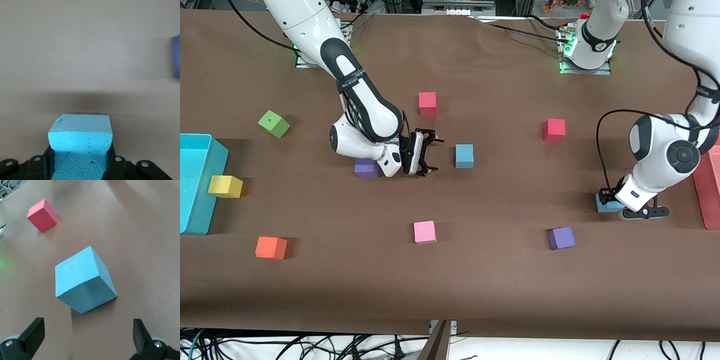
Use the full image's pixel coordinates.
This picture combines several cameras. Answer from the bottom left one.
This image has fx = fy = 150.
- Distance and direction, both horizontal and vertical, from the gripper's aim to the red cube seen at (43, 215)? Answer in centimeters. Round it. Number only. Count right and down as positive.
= -15, -17
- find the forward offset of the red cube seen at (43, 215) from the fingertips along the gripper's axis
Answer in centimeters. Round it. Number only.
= 29
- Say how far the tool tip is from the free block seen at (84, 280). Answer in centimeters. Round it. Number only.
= 5
